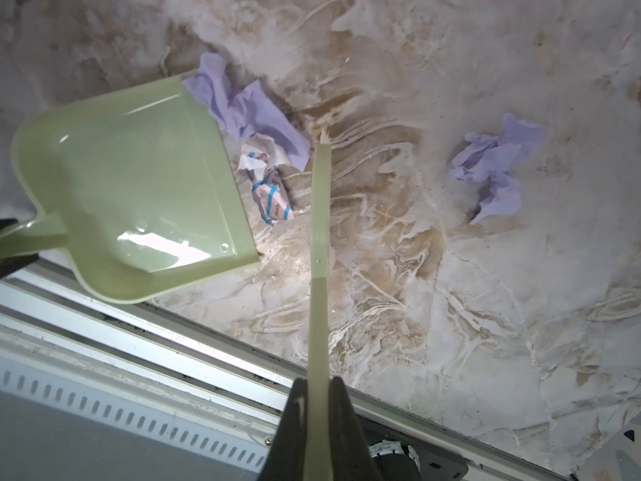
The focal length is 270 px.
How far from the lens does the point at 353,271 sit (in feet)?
0.772

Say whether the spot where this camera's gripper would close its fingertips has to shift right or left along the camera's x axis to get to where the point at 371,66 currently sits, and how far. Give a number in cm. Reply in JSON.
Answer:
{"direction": "right", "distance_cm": 3.7}

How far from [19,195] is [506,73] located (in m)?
0.363

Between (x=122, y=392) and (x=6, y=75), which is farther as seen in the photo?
(x=122, y=392)

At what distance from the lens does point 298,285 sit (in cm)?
23.6

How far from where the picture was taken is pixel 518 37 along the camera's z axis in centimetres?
18.6

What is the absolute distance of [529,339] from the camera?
27.3 cm

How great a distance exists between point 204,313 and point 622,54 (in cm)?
37.1

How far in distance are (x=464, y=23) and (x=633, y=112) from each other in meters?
0.153

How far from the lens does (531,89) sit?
0.650 ft

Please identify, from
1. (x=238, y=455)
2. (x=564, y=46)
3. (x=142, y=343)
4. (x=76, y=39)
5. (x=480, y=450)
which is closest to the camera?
(x=76, y=39)

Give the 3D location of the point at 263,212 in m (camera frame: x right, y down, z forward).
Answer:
(-0.045, -0.021, 0.212)

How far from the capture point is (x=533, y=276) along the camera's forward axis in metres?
0.250

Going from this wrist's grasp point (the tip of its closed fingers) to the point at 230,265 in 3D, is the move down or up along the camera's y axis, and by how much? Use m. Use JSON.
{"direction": "up", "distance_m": 0.031}

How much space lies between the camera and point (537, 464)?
1.115 feet

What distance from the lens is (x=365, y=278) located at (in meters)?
0.238

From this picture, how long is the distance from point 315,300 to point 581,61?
0.251m

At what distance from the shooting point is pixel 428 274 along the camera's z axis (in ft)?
0.792

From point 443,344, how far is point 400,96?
8.48 inches

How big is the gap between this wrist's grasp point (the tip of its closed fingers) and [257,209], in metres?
0.145

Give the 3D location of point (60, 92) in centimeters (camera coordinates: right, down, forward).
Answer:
(-17.3, -9.2, 17.6)

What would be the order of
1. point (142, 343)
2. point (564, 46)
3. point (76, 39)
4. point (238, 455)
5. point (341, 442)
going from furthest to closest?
point (238, 455)
point (142, 343)
point (564, 46)
point (76, 39)
point (341, 442)

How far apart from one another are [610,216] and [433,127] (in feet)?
0.591

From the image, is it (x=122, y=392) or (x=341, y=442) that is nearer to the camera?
(x=341, y=442)

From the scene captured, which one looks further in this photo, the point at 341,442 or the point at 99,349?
the point at 99,349

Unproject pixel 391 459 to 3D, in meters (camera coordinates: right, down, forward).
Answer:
(0.073, 0.212, 0.281)

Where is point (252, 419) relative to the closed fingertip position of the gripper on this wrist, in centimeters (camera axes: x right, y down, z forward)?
(-6.8, 12.3, 18.6)
